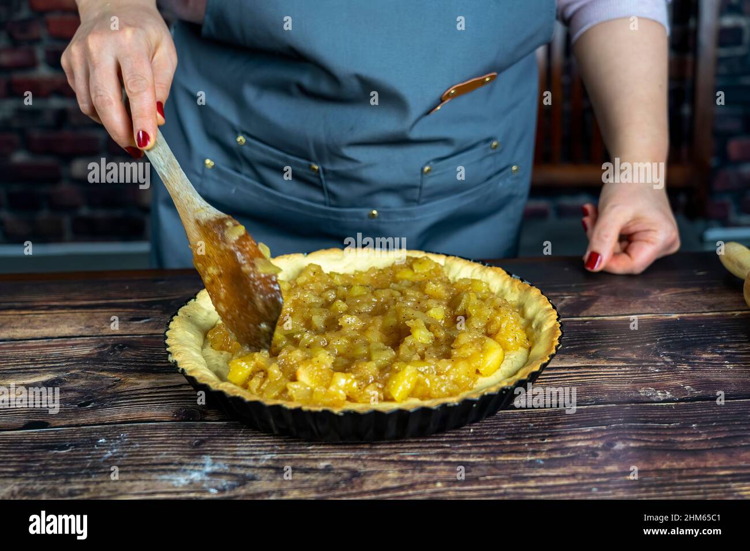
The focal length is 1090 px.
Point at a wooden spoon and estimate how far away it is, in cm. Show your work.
Pixel: (224, 257)
Edge pixels: (156, 136), (270, 346)
Apparent size = √((270 - 156)² + (346 - 136)²) = 239 px
True size ≈ 16.0 cm
Distance = focal length × true size / apparent size = 1090 × 16.0 / 239 = 73.0 cm
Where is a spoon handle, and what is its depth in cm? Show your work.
Pixel: (179, 187)
Edge pixels: (157, 131), (199, 237)
Apparent size = √((199 - 157)² + (237 - 131)²) = 114 px
True size ≈ 7.8 cm
Distance = focal length × true size / apparent size = 1090 × 7.8 / 114 = 74.6 cm
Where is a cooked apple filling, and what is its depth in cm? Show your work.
Pixel: (377, 337)
Edge pixels: (214, 348), (520, 319)
Apparent size = √((520 - 214)² + (348 - 319)²) = 307 px
True size ≈ 20.4 cm
Distance = focal length × true size / apparent size = 1090 × 20.4 / 307 = 72.4 cm
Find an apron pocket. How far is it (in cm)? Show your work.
Pixel: (417, 222)
Edge pixels: (204, 196), (519, 222)
Apparent size = √((519 - 204)² + (222 - 196)²) = 316 px
True size ≈ 28.6 cm
Distance = focal length × true size / apparent size = 1090 × 28.6 / 316 = 98.7 cm
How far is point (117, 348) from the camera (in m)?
0.811
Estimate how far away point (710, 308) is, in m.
0.858
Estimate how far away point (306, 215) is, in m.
0.971
